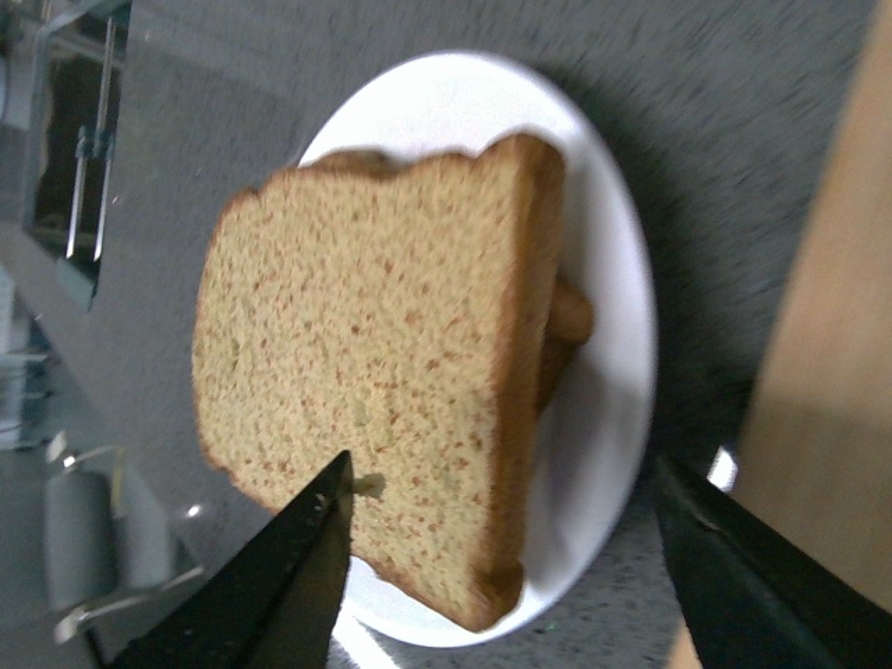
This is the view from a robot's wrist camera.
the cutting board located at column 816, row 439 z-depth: 12.1 cm
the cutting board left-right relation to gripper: Right
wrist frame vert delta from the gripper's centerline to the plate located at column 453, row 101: 4.6 cm up
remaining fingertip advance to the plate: 13.3 cm
